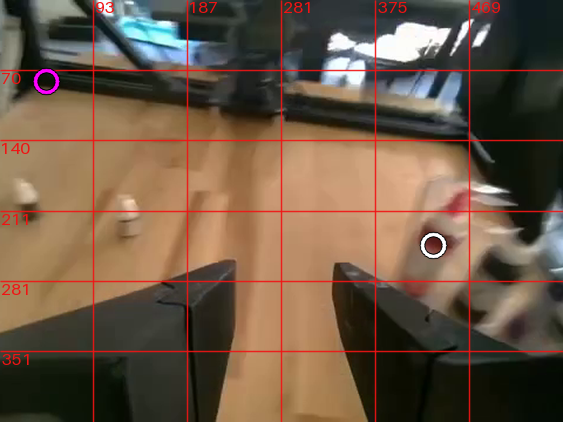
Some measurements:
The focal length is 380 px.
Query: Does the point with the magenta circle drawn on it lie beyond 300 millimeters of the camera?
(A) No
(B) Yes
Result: (B)
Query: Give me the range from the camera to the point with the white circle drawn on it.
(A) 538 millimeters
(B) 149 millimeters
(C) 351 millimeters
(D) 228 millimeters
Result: (C)
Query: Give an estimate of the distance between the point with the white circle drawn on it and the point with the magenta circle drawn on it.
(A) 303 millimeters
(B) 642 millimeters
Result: (B)
